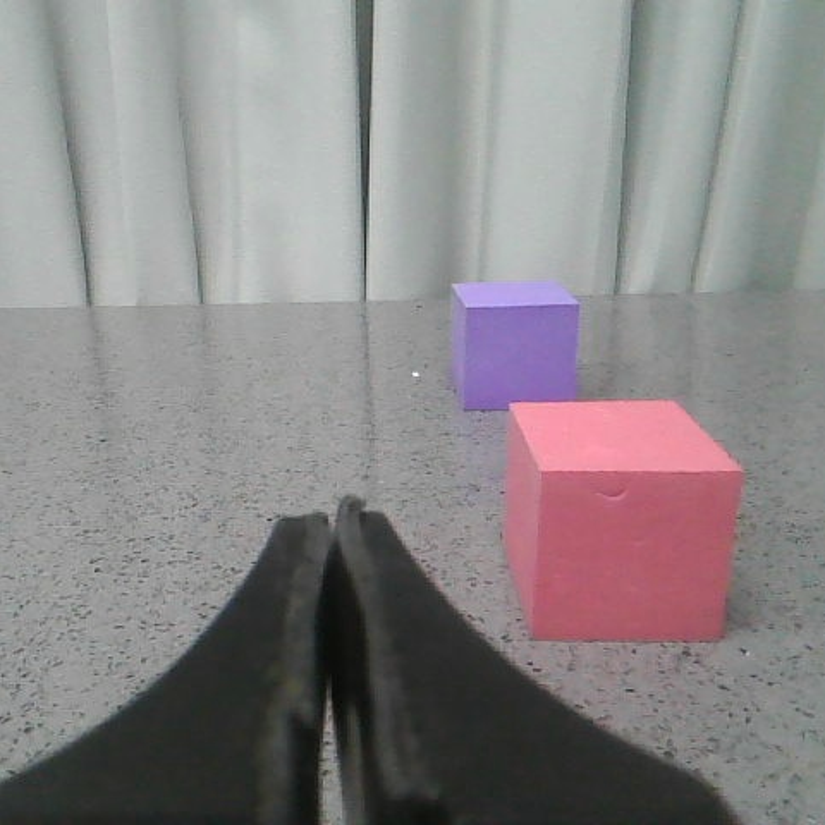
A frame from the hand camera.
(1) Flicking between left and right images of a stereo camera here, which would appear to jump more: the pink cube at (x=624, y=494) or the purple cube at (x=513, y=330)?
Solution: The pink cube.
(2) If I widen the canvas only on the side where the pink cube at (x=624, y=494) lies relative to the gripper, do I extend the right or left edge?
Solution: Right.
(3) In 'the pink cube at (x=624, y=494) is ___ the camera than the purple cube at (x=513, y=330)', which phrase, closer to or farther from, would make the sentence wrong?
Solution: Farther from.
